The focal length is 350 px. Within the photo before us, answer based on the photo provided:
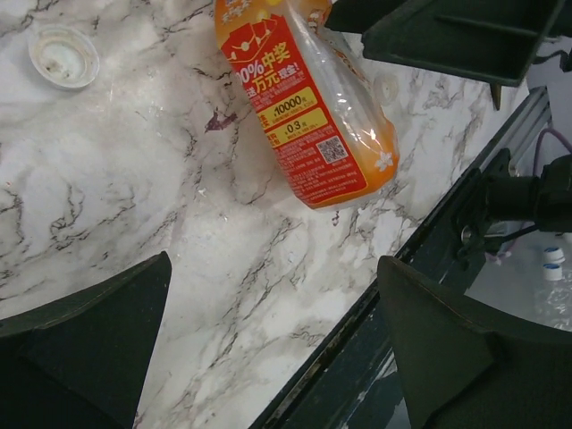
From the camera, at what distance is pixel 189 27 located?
228 millimetres

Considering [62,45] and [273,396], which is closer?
[62,45]

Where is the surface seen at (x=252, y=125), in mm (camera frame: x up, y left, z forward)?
(70, 27, 262)

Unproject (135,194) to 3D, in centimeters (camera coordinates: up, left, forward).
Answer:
(1.5, 9.3, 21.2)

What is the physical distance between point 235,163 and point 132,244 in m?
0.09

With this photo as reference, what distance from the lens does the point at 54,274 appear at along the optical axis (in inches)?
7.37

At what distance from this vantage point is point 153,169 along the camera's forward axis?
0.22 metres

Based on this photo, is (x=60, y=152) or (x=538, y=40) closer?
(x=538, y=40)

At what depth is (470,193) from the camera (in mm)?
480

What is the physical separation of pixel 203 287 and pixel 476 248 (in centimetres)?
41.4

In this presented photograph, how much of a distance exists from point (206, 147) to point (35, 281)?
12.6cm

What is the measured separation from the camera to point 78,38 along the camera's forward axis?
0.618 ft

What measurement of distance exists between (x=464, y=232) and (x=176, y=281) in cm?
38.7

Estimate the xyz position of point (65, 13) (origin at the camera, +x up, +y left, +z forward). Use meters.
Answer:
(0.110, 0.119, 0.185)

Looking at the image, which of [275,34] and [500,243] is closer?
[275,34]

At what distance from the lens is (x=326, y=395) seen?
325mm

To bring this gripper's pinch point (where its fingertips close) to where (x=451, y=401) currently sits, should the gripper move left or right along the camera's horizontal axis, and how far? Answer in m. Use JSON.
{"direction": "right", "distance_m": 0.045}

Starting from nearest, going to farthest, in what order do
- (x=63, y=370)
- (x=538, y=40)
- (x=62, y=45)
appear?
1. (x=63, y=370)
2. (x=538, y=40)
3. (x=62, y=45)

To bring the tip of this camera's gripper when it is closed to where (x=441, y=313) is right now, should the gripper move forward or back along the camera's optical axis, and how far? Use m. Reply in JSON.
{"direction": "back", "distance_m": 0.062}

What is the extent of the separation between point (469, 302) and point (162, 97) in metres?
0.20

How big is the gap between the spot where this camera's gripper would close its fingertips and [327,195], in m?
0.09

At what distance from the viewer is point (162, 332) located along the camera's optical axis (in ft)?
0.74

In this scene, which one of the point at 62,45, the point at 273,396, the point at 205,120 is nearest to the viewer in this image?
the point at 62,45

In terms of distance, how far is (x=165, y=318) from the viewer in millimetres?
227

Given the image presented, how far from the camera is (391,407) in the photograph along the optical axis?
0.38m

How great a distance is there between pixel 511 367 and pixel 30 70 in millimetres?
230

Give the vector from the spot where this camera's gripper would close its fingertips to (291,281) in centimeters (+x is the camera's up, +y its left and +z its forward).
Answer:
(-3.4, -0.9, 14.3)
